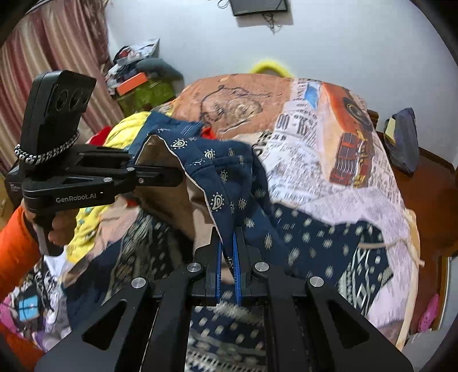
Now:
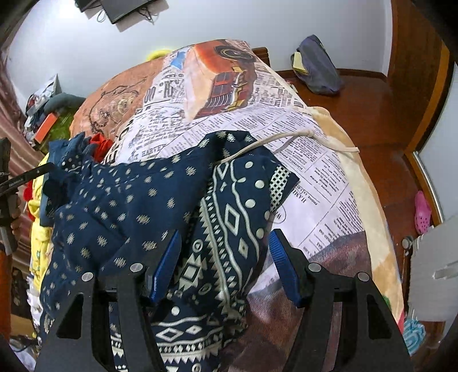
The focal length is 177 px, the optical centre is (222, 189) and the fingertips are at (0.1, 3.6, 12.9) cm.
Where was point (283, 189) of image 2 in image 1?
[384, 282]
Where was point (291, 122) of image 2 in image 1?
[397, 225]
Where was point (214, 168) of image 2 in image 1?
[355, 251]
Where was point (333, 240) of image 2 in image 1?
[391, 320]
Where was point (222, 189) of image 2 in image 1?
[359, 271]
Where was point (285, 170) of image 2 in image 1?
[390, 270]
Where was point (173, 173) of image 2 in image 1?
[331, 244]
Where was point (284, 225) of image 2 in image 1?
[376, 304]
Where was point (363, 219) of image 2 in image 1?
[405, 312]
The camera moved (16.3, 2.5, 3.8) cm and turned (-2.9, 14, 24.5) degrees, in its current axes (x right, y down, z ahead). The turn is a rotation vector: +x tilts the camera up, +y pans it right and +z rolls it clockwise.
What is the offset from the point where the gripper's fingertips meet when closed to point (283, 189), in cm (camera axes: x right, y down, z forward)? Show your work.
Same point in image 1: (384, 282)
Lens distortion: too large to triangulate
Estimated depth ≈ 16.5 cm
Right of the camera ≈ 5.9 cm
Down from the camera ≈ 0.0 cm
Offset = (right, down, depth) − fingertips = (5.9, 0.0, 16.5) − (0.1, 3.6, 12.9) = (5.8, -3.6, 3.6) cm
Between the fingers? no
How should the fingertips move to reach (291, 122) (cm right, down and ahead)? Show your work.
Same point in image 1: (397, 225)
Lens distortion: too large to triangulate
Estimated depth ≈ 23.6 cm
Right of the camera ≈ 10.3 cm
Down from the camera ≈ -9.9 cm
Offset = (right, down, depth) − fingertips = (10.3, -9.9, 23.6) − (0.1, 3.6, 12.9) = (10.2, -13.5, 10.7) cm
Between the fingers? no
